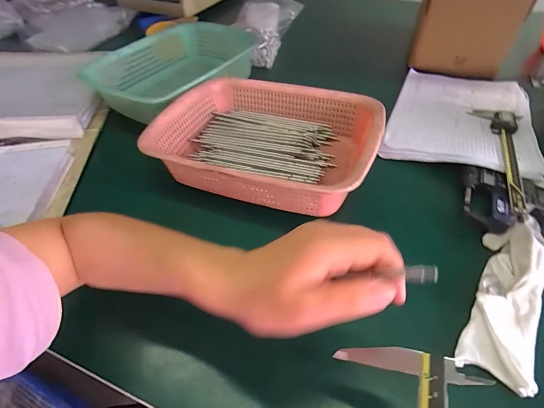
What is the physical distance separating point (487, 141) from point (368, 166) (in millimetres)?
251

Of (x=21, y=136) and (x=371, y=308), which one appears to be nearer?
(x=371, y=308)

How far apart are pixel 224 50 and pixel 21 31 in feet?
1.47

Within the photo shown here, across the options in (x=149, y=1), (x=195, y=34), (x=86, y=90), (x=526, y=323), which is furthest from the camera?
(x=149, y=1)

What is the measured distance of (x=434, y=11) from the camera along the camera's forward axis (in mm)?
561

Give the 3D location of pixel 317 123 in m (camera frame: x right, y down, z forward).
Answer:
(0.074, -0.129, 0.495)

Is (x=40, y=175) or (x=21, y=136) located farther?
(x=21, y=136)

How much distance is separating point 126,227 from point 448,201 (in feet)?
1.22

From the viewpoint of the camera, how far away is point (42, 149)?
0.47 m

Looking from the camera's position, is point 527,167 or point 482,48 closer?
point 527,167

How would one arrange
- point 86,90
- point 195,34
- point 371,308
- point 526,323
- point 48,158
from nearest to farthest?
point 371,308 < point 526,323 < point 48,158 < point 86,90 < point 195,34

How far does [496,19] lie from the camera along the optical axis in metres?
0.54

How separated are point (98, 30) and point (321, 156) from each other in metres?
0.72

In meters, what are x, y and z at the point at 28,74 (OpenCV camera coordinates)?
(-0.430, -0.229, 0.567)

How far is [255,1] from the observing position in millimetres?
775

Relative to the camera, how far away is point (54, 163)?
45.3 centimetres

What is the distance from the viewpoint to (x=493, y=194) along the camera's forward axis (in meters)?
0.39

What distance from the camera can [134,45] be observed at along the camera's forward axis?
578mm

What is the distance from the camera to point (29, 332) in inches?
7.95

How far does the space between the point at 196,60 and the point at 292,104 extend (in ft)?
0.97

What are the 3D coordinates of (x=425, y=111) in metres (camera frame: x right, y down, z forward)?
(0.273, -0.165, 0.542)

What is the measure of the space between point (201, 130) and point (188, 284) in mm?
324

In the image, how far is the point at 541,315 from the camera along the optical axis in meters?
0.30
